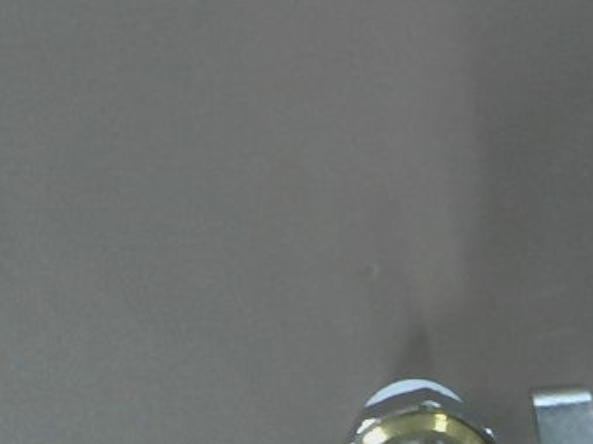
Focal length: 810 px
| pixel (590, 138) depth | 21.5 centimeters |
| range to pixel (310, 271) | 22.7 centimeters |
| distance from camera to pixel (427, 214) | 22.2 centimeters |
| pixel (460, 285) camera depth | 22.4 centimeters |
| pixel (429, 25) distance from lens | 21.4 centimeters |
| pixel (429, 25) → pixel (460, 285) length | 7.2 centimeters |
